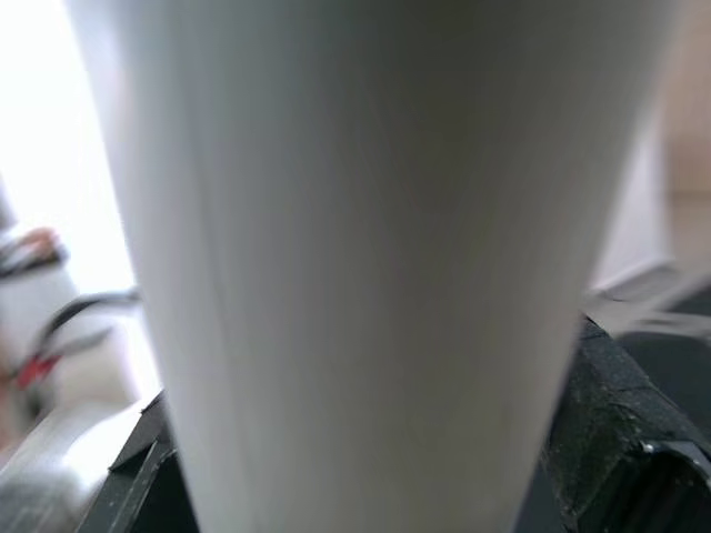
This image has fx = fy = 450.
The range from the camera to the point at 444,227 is 4.6 centimeters.
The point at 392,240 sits 4.6 centimeters from the camera.
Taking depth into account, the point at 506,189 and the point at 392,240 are 1.2 centimeters apart.
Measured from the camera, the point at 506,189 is 4.5 centimeters away.
